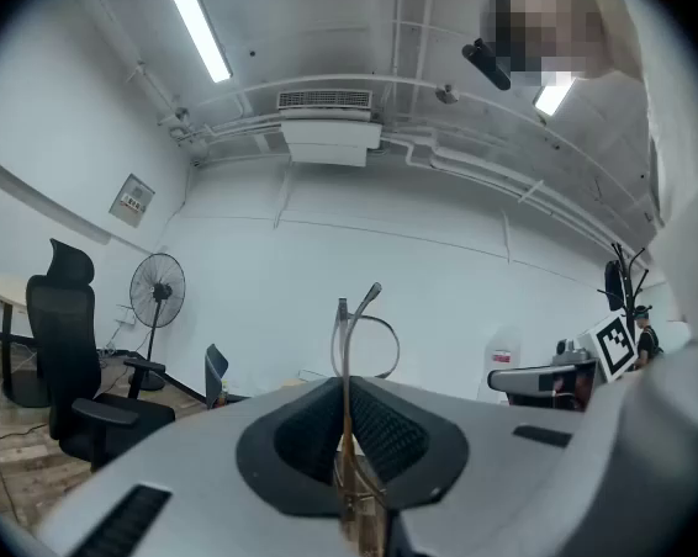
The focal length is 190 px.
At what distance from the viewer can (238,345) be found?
1.542 m

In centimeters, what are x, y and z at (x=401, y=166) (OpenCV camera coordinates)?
(66.3, -140.0, 209.1)

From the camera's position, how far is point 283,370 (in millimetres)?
1482

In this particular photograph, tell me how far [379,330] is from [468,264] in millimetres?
1134

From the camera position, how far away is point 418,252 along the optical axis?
176.3 cm

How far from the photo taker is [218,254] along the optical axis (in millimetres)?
1813

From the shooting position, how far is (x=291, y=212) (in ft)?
6.329

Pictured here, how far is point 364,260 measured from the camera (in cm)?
174.9

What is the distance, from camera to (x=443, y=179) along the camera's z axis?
6.659ft

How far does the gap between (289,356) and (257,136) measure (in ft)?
8.518

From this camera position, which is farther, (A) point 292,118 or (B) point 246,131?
(B) point 246,131

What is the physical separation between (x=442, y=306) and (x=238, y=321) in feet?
6.359

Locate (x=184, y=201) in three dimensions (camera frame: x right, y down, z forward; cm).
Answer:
(-242.8, -116.3, 207.5)

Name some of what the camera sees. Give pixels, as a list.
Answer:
- glasses [352, 330]
- standing fan [157, 291]

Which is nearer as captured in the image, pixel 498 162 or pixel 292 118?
pixel 292 118

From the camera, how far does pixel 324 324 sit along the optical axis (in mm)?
1591

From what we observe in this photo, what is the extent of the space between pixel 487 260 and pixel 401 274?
3.279 feet
